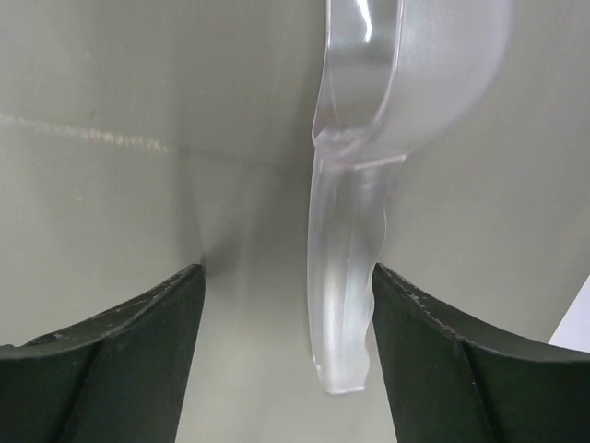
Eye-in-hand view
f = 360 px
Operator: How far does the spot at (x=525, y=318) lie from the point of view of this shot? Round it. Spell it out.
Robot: nineteen centimetres
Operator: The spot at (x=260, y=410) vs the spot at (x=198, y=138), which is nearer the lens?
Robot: the spot at (x=198, y=138)
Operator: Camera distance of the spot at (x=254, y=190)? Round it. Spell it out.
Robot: fourteen centimetres
